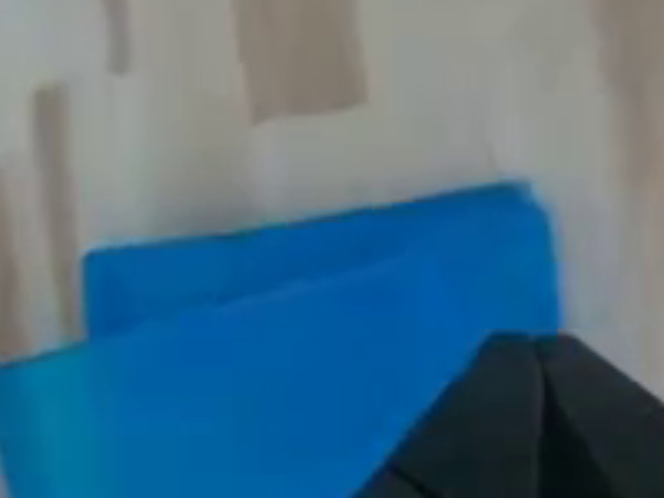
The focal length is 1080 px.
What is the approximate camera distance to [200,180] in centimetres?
41.6

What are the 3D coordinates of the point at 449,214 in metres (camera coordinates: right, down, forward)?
(0.042, -0.013, 0.380)

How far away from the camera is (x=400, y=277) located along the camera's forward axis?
36.2 centimetres

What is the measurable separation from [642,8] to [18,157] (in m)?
0.25

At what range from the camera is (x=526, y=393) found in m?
0.09

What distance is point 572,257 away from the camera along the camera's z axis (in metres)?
0.38

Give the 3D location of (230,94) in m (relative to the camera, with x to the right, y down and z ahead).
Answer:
(-0.038, -0.059, 0.411)

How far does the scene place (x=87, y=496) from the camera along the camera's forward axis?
384 mm

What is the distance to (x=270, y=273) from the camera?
1.263ft

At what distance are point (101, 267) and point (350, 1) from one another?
134 millimetres

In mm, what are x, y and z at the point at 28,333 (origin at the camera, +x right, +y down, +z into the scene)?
(-118, 32, 435)

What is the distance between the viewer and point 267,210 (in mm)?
410

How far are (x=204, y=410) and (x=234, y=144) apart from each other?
102 mm

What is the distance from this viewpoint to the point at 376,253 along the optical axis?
1.225ft

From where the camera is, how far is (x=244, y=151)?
411 millimetres

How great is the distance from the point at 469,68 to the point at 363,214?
0.07 metres
